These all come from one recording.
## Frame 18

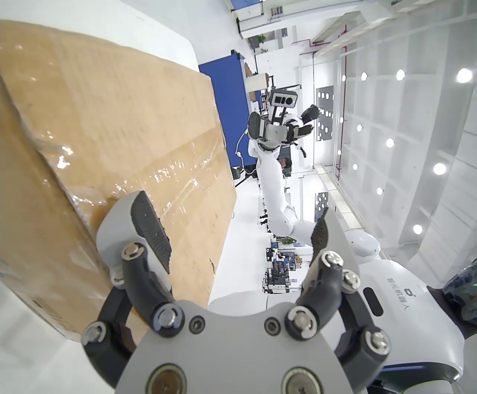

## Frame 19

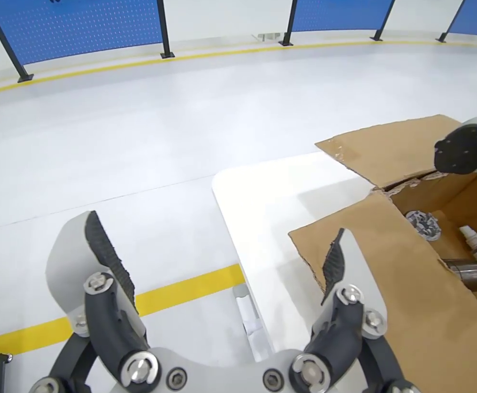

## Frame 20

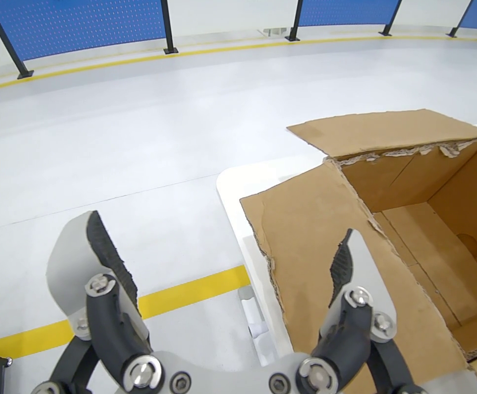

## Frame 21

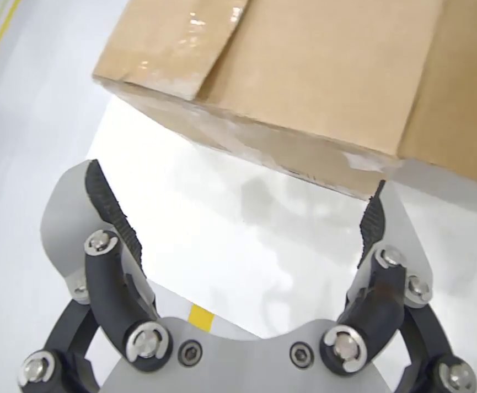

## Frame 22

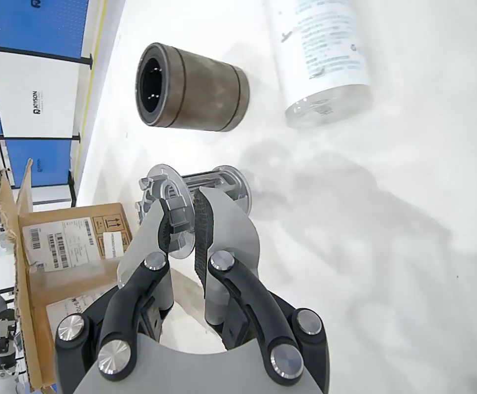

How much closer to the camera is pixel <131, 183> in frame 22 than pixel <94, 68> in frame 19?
1.86 m
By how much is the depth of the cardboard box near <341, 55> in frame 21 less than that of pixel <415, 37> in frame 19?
3.52 m
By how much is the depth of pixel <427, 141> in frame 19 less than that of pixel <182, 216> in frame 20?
0.88 m
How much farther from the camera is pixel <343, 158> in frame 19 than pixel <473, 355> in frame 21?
0.10 m
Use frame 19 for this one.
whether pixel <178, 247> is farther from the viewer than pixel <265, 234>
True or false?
true
